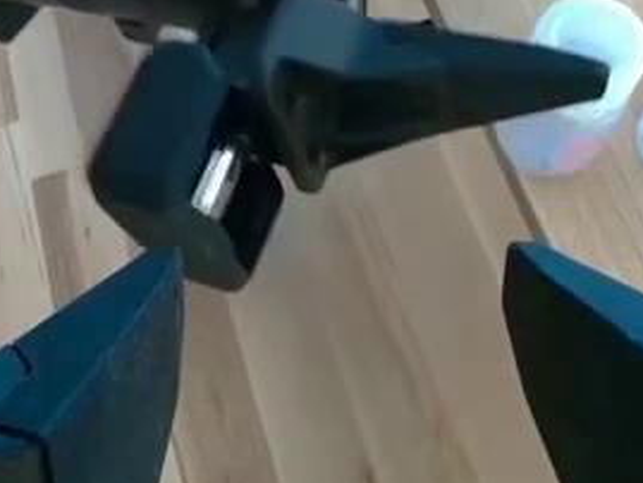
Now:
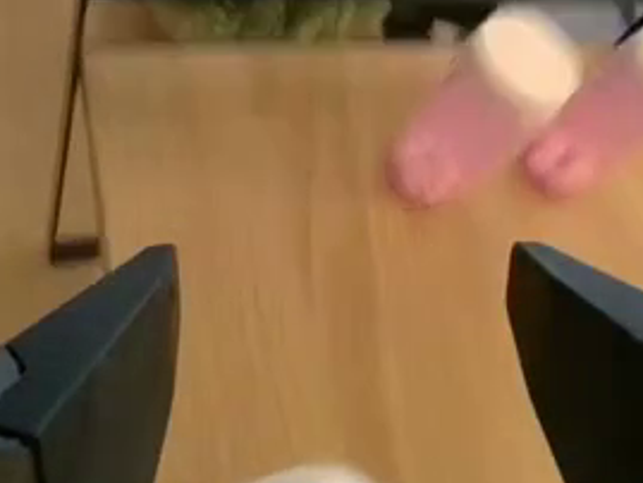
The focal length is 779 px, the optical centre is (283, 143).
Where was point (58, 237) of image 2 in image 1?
hidden
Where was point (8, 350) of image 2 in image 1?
on the gripper
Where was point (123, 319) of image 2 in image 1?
on the gripper
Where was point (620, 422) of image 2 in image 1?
on the gripper
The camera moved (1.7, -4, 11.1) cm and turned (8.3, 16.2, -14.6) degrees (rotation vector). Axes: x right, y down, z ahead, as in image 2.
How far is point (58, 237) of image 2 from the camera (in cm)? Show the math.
Same point in image 1: hidden, so can't triangulate
Depth by eye ≈ 33.7 cm
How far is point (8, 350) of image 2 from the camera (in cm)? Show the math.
Same point in image 1: it moves with the camera, so can't triangulate
Depth by eye ≈ 7.3 cm
